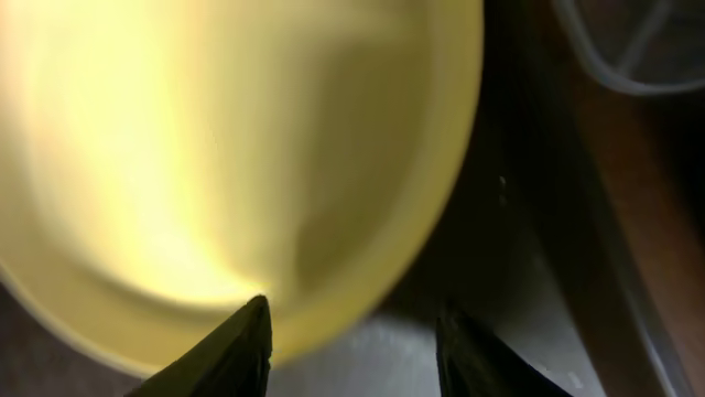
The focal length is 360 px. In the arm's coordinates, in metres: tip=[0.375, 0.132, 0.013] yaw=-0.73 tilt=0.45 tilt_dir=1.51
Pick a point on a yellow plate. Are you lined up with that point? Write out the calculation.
Yellow plate: at (356, 71)
Where the gripper would land: (349, 327)
Offset right in the image ≈ -0.003 m
Offset up in the image ≈ 0.071 m
Image right, in the arm's axes = (cos(yaw), sin(yaw)) = (cos(-0.73), sin(-0.73)) = (0.745, -0.667)
Image up, in the arm's axes = (-sin(yaw), cos(yaw)) = (0.667, 0.745)
Move = offset right × image right + offset up × image up = -0.003 × (0.745, -0.667) + 0.071 × (0.667, 0.745) = (0.045, 0.055) m
New position = tip + move = (0.375, 0.132) + (0.045, 0.055) = (0.420, 0.187) m
Length of the move = √(0.045² + 0.055²) = 0.071 m
Lined up (within 0.02 m)? 0.071 ≥ 0.02, so no
